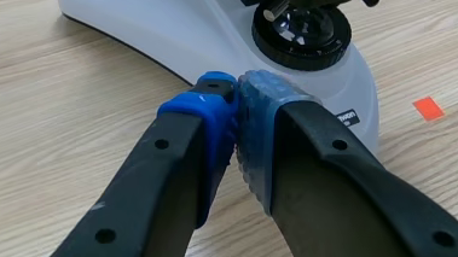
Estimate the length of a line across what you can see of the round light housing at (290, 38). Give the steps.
Physical span ≈ 6.2 cm
Edge pixels: (252, 38), (349, 39)
Span in pixels = √((349 − 252)² + (39 − 38)²) = 97 px
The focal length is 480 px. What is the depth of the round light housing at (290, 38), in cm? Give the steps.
Distance = focal length × physical span / span in pixels = 480 × 6.2 / 97 = 30.7 cm
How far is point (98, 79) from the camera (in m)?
0.38
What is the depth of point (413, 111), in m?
0.38
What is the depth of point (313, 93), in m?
0.30
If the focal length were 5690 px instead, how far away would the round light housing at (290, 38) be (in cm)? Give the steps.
Distance = focal length × physical span / span in pixels = 5690 × 6.2 / 97 = 363.7 cm
